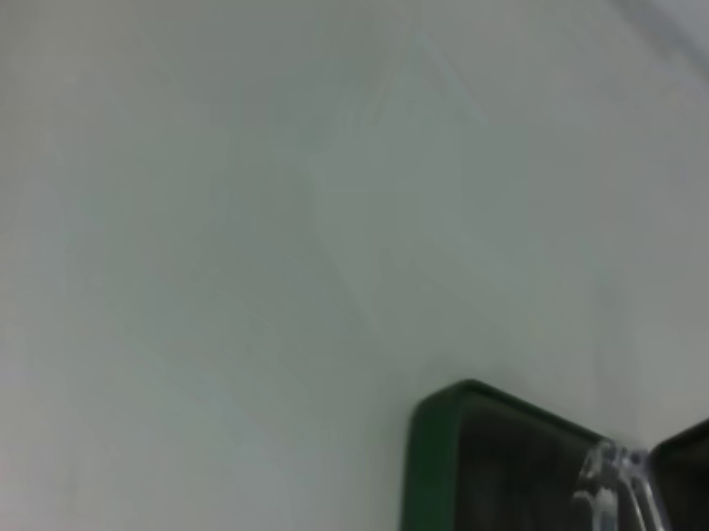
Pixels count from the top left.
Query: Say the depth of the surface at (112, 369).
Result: 0.194 m or so.
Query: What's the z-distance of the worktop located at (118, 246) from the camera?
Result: 0.206 m or so.
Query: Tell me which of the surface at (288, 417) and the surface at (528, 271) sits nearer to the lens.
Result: Looks like the surface at (288, 417).
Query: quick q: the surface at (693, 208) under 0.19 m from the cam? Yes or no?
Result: no
